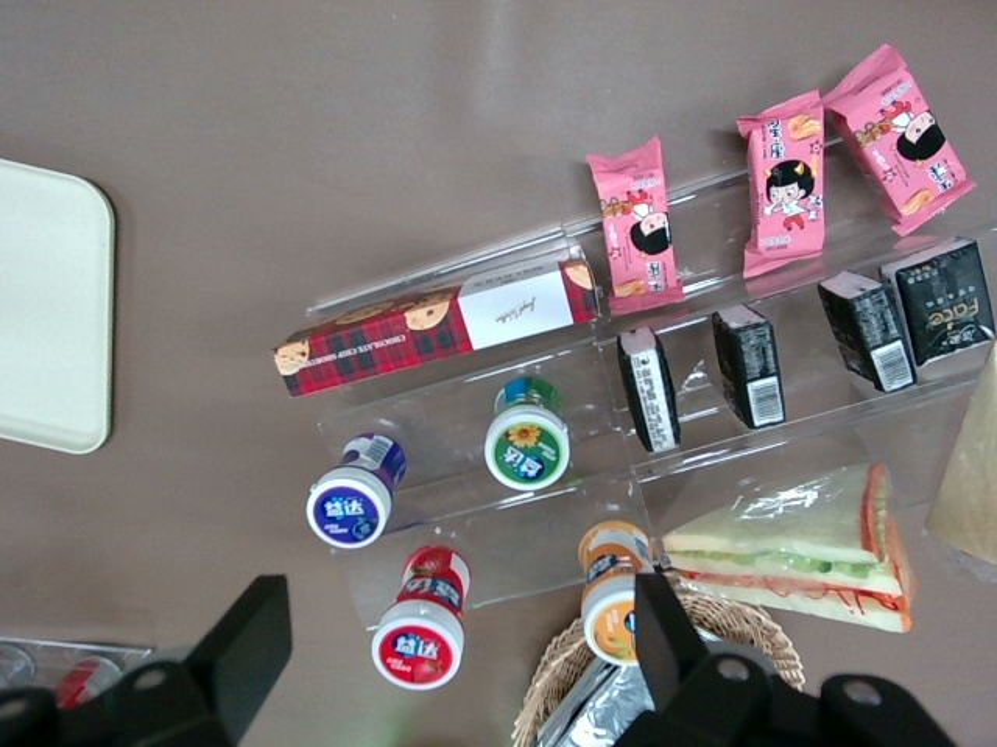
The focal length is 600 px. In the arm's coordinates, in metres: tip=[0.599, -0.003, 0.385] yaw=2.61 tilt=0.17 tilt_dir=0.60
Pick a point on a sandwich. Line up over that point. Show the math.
Sandwich: pixel (812, 545)
Going straight down, the gripper lands at: (522, 336)
Error right in the image: about 0.165 m
Error up in the image: about -0.093 m
Image right, in the arm's axes = (cos(yaw), sin(yaw)) = (cos(2.61), sin(2.61)) = (-0.862, 0.507)
Image up, in the arm's axes = (-sin(yaw), cos(yaw)) = (-0.507, -0.862)
Move = error right * image right + error up * image up = 0.165 * (-0.862, 0.507) + (-0.093) * (-0.507, -0.862) = (-0.095, 0.164) m
New position = tip + move = (0.599, -0.003) + (-0.095, 0.164) = (0.504, 0.161) m
Distance to move = sqrt((-0.095)^2 + 0.164^2) = 0.190 m
Lined up before moving (within 0.02 m)? 0.190 >= 0.02, so no
